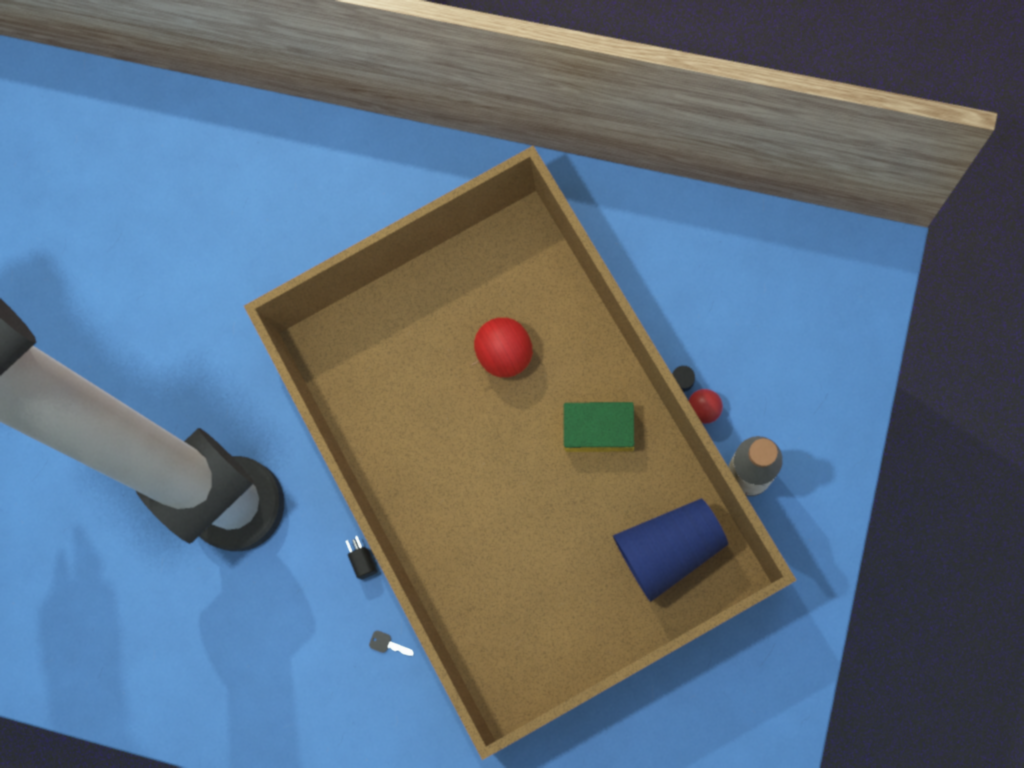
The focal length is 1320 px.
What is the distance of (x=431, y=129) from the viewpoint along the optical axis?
1.74m

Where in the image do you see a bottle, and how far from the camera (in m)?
(756,464), 1.452 m

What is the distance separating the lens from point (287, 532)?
1643 millimetres

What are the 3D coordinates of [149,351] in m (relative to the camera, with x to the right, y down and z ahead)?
(-0.470, -0.042, 1.709)

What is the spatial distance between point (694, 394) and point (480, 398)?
267mm

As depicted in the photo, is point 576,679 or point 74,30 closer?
point 576,679

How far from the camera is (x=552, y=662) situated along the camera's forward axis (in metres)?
1.58

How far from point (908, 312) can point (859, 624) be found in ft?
2.90

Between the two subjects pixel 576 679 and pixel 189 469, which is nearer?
pixel 189 469

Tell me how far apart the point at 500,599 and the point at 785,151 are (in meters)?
0.65

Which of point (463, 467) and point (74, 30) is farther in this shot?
point (74, 30)

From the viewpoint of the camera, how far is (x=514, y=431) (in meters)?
1.65

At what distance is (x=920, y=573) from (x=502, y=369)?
111.6cm

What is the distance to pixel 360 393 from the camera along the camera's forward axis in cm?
167.1

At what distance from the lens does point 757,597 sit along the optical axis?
4.801 ft

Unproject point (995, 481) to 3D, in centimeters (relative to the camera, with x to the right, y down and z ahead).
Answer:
(87.3, 17.6, 238.3)

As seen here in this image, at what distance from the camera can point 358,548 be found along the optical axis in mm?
1598

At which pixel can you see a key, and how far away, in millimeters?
[385,643], 1601 millimeters

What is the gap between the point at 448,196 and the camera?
5.231 feet
